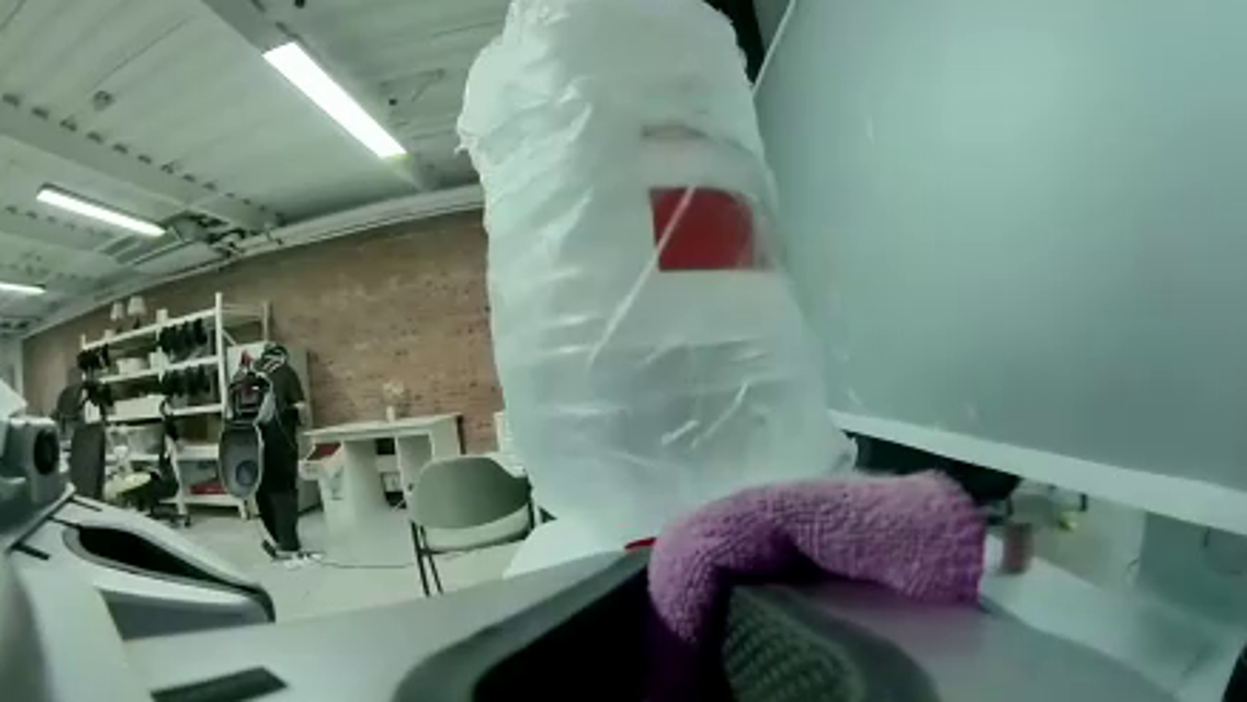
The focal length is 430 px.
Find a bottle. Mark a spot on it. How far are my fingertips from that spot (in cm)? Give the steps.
Where the fingertips would meet: at (658, 535), depth ≈ 10.7 cm
Bottle: at (632, 305), depth ≈ 25.5 cm
Ahead = object depth - fingertip depth = 25.5 - 10.7 = 14.8 cm
Right of the fingertips ≈ -2.5 cm
Down from the fingertips ≈ -7.0 cm
Total distance = √(ahead² + right² + down²) = √(14.8² + (-2.5)² + (-7.0)²) = 16.6 cm
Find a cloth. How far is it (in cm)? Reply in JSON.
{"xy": [765, 535], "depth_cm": 8.3}
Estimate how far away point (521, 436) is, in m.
0.285
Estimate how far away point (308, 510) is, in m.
2.839
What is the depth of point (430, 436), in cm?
292.4
